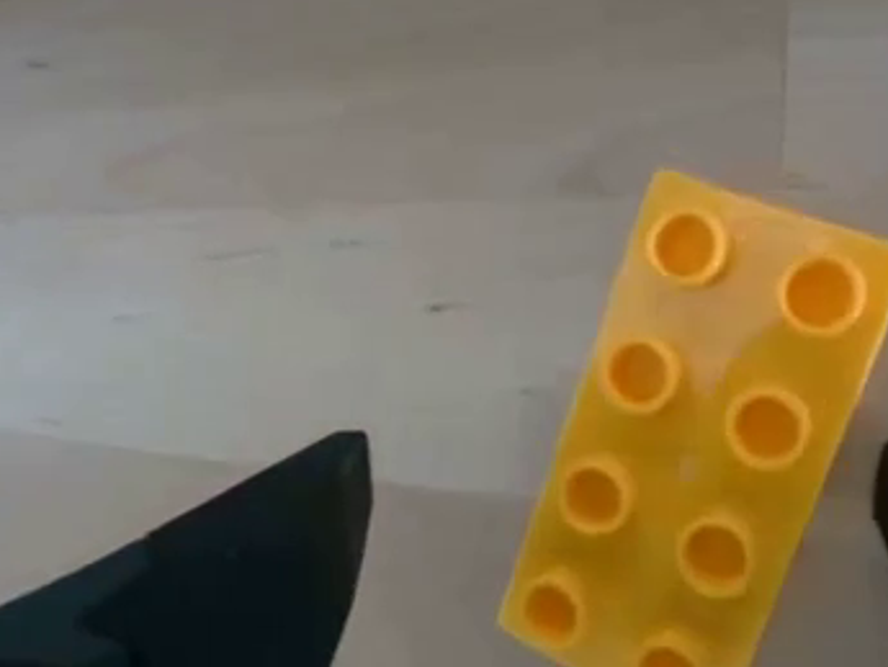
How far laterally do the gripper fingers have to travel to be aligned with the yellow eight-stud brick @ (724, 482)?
right 1 cm
